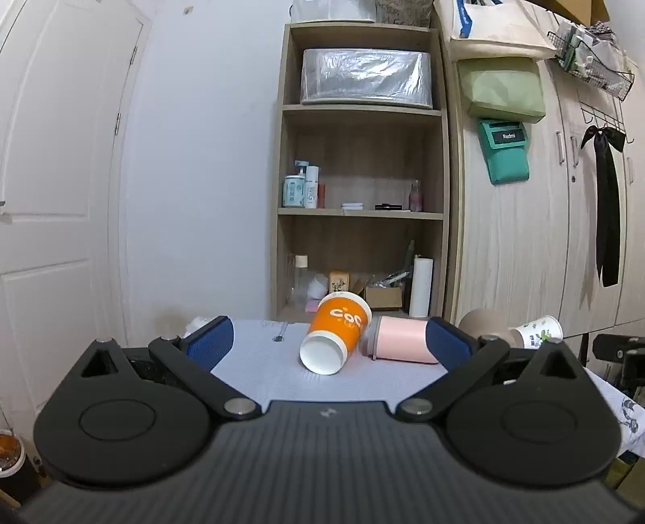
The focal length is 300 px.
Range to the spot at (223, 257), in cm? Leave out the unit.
127.3

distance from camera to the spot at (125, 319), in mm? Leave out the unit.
1280

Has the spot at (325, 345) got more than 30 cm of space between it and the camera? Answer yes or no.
yes

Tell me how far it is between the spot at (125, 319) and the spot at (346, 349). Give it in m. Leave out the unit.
1.423

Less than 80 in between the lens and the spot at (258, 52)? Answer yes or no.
yes

